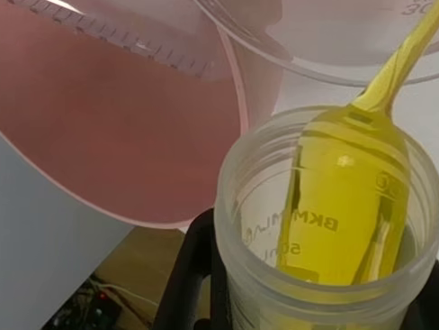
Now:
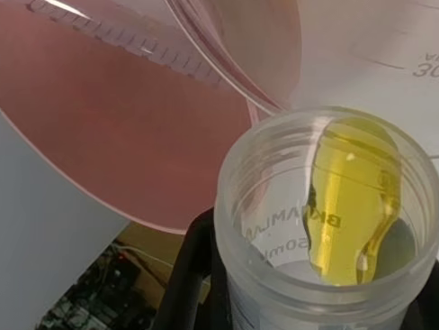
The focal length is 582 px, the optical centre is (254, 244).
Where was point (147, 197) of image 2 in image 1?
[130, 194]
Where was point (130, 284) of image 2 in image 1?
[112, 323]
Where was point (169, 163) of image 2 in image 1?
[153, 160]
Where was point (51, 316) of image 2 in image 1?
out of view
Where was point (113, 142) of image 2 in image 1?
[96, 141]
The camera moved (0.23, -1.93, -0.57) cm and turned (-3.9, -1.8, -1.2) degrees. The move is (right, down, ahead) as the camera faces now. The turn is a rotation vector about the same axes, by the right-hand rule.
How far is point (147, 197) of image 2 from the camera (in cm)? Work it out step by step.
In image 1: (130, 194)
Lens distortion: small
With the camera's turn undone = (130, 194) rotated by (3.9, 1.8, 1.2) degrees = (150, 152)
Shift in y = 152 - 197 = -45 px
Pixels from centre = 152 - 244 = -92 px
Depth = (focal length * move down - pixels from centre * move ahead) / shift = (582 * (-1.93) - (-92) * (-0.57)) / (-45) = (-1123.26 - 52.44) / (-45) = -1175.7 / (-45) = 26.1 cm
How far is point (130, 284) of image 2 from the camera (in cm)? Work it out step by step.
In image 1: (112, 323)
Lens distortion: small
With the camera's turn undone = (112, 323) rotated by (3.9, 1.8, 1.2) degrees = (131, 280)
Shift in y = 280 - 284 = -4 px, too small to triangulate
Depth: about 271.2 cm
